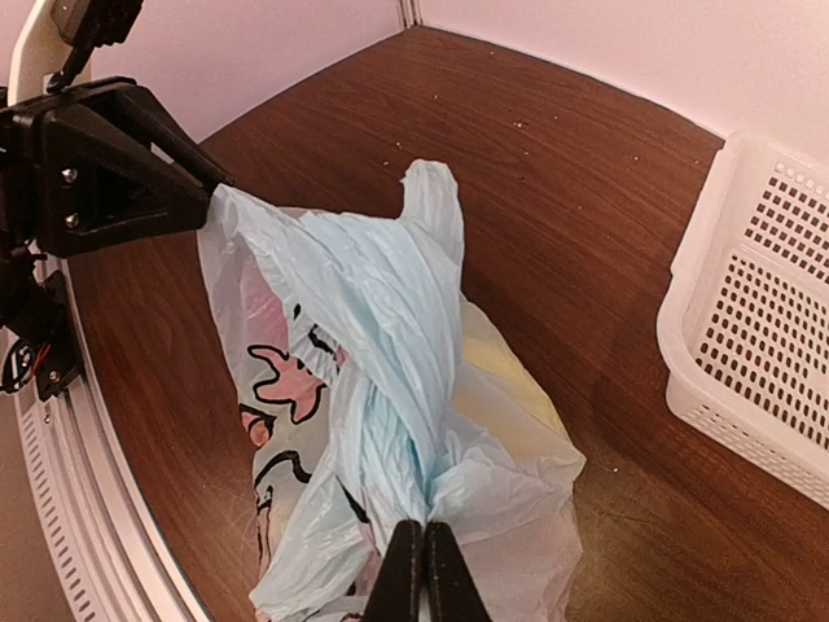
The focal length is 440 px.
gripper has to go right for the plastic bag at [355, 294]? no
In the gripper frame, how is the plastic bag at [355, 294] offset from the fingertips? 19 mm left, then 45 mm up, then 43 mm forward
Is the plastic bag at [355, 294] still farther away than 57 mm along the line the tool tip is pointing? no
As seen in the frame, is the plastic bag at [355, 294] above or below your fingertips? above
